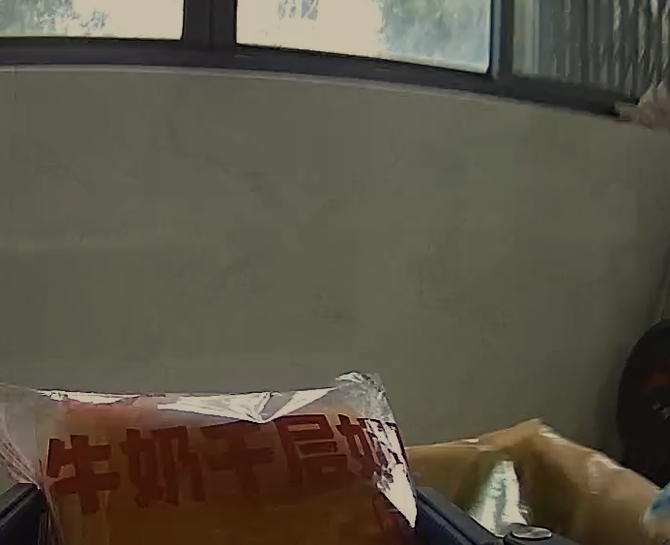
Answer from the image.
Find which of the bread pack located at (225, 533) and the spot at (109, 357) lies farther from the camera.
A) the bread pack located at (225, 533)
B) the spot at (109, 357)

B)

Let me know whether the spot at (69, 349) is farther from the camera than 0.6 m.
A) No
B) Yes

B)

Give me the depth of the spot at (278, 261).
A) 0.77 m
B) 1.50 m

B)

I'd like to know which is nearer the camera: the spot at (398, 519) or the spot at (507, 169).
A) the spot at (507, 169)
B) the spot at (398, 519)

B)

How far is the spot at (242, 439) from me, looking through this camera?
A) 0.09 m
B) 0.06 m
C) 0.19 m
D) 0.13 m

D)

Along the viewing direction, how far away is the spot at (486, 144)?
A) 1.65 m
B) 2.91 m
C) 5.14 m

A)

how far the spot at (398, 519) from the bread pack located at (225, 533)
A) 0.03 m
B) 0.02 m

A)

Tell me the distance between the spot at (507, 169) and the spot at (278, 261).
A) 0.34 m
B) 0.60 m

B)

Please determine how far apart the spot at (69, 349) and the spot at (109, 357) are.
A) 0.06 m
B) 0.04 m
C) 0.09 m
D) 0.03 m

C)

